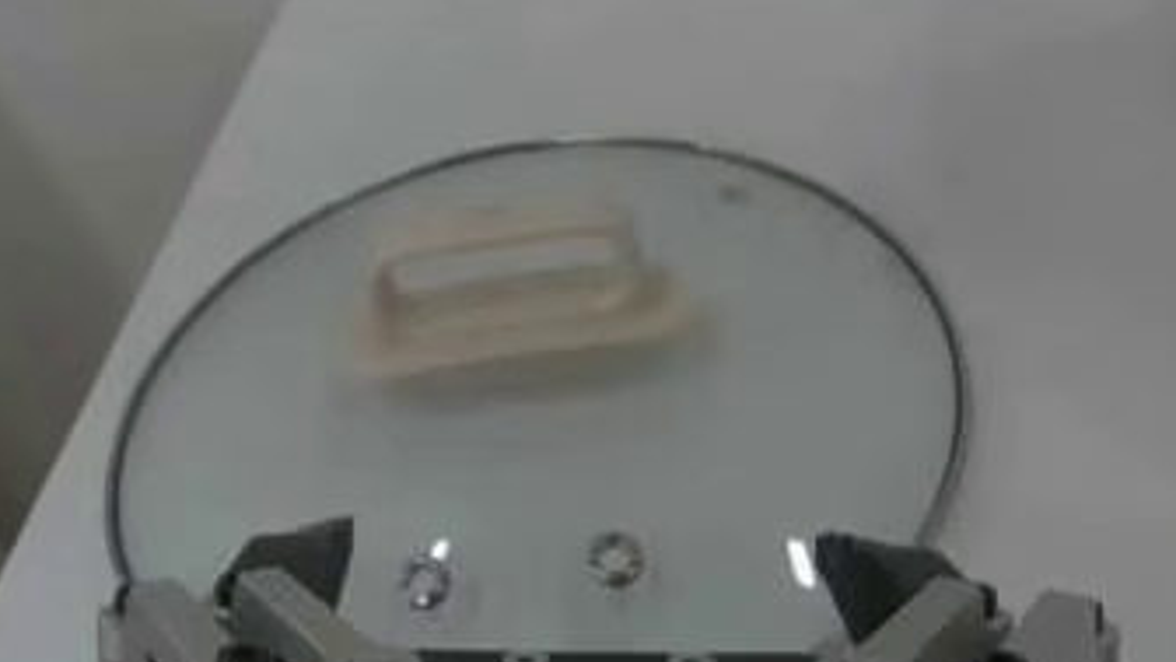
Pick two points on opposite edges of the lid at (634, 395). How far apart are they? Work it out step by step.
Physical size ≈ 28.2 cm
Endpoints: (134, 395), (964, 395)
Size in the image = 964 − 134 = 830 px
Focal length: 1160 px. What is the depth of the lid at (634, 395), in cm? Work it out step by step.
Depth = focal length × physical size ÷ size in the image = 1160 × 28.2 ÷ 830 = 39.4 cm
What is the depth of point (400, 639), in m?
0.317
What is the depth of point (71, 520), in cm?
37.8
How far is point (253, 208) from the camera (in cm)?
50.7
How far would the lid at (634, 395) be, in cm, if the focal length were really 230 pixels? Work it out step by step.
Depth = focal length × physical size ÷ size in the image = 230 × 28.2 ÷ 830 = 7.8 cm
